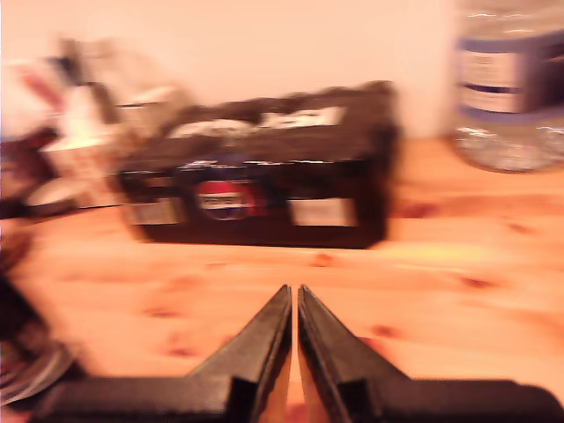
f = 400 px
Prompt: In this picture, how far from the camera is point (467, 325)? Give it in centimetres. Leave out the unit.
Response: 35.4

Prompt: Could you estimate how much farther point (26, 271) is from the camera than point (486, 193)? Give it in centimetres. Leave out the unit.
Response: 11.3

Prompt: Is point (298, 387) or point (186, 324) the nearer one?
Response: point (298, 387)

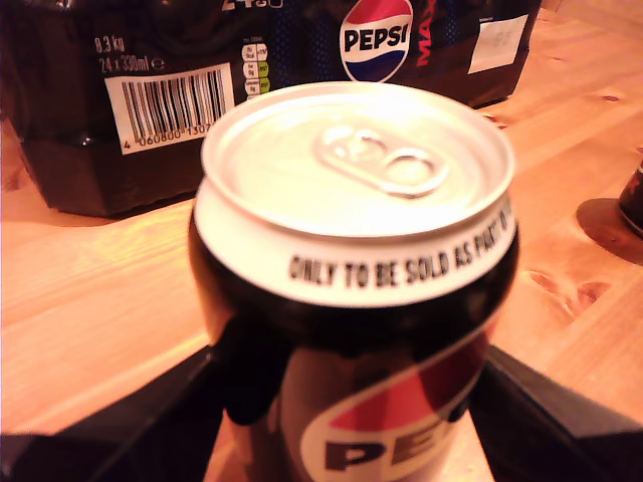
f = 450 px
Prompt: In this picture, how far from the camera is point (379, 272)? Give it in centimetres. Leave out the unit.
Response: 6.4

Prompt: Is point (293, 330) or point (252, 456) the nearer one?
Response: point (293, 330)

